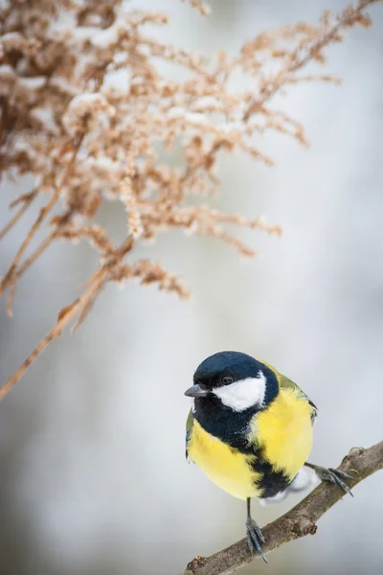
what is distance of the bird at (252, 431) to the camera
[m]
Close to 0.433 meters.

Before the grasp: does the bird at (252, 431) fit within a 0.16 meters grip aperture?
yes

